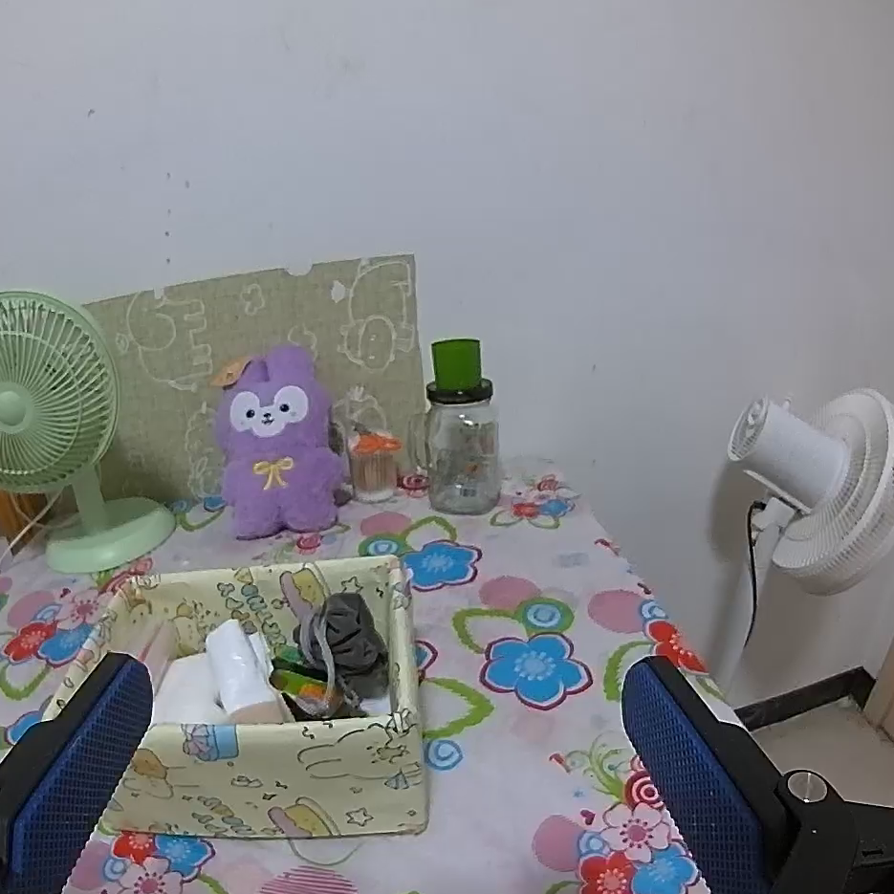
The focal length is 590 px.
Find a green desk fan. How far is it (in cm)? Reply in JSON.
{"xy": [26, 385], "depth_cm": 47.9}
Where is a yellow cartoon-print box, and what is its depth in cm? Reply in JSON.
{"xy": [329, 777], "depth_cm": 26.1}
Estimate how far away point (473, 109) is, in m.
0.599
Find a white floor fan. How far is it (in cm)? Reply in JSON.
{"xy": [839, 475], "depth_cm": 58.7}
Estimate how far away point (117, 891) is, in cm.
25.1
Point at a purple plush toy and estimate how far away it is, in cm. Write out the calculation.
Pixel: (281, 480)
Opposite edges: (220, 446), (327, 434)
Size in the image = √((327 - 220)² + (446 - 434)²) = 108 px
Real size ≈ 12.3 cm
Depth = focal length × real size / size in the image = 590 × 12.3 / 108 = 67.2 cm
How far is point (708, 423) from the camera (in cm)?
76.8
